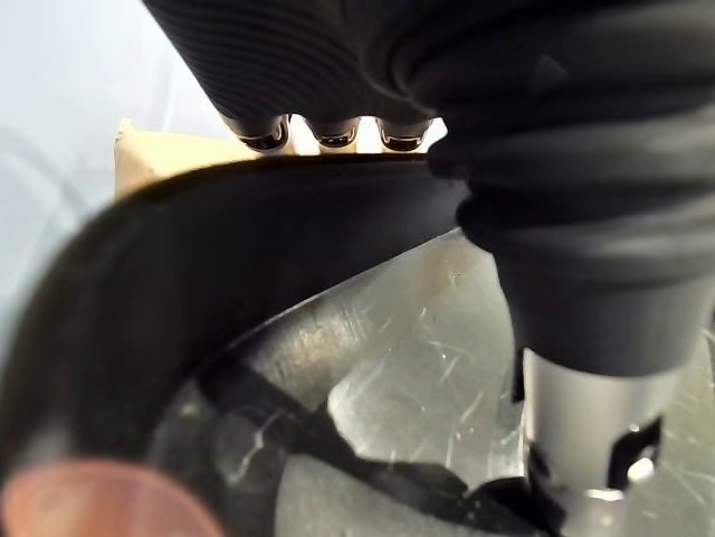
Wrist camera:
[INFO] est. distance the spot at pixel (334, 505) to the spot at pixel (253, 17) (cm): 13
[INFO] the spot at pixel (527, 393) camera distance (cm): 8
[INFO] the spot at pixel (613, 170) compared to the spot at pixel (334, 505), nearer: spot at pixel (613, 170)
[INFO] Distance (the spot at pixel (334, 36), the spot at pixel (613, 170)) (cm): 5
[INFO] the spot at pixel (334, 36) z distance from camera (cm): 6
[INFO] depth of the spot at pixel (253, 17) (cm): 6
